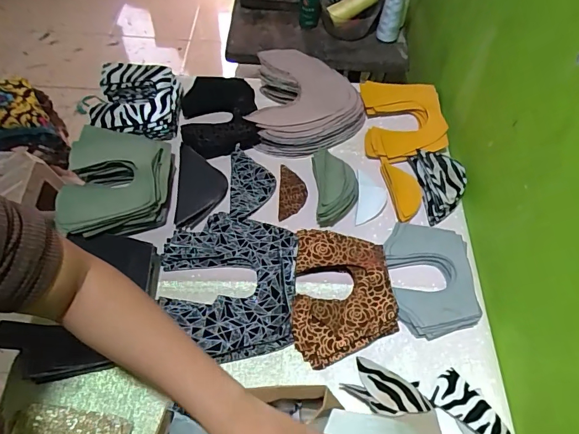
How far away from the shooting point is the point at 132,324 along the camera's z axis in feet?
1.212

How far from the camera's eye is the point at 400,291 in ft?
1.832

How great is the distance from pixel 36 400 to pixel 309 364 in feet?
1.071

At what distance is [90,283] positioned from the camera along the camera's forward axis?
369 mm

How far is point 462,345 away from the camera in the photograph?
1.782 ft

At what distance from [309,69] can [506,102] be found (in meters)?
0.340

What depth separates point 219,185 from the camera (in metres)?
0.658

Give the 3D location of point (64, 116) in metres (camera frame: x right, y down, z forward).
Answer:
(-0.949, -0.424, 1.744)

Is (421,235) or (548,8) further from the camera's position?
(421,235)

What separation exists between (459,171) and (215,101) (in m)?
0.436

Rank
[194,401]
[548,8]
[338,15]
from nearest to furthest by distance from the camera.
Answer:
[194,401] < [548,8] < [338,15]

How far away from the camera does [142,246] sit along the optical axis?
58.7cm

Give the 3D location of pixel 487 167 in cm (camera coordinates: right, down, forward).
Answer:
(28.2, -7.1, 58.9)

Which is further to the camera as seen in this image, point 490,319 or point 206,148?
point 206,148

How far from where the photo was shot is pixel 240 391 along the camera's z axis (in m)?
0.368

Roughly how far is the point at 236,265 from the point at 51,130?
103.4 centimetres

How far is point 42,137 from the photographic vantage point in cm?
127.5

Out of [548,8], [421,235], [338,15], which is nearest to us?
[548,8]

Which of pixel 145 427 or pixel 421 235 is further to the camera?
pixel 421 235

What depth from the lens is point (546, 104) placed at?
1.533 feet

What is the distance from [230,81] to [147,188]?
0.277 m

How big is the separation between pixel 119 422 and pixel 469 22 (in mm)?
799

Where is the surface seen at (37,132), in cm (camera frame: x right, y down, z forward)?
(-77.0, -25.7, 126.0)
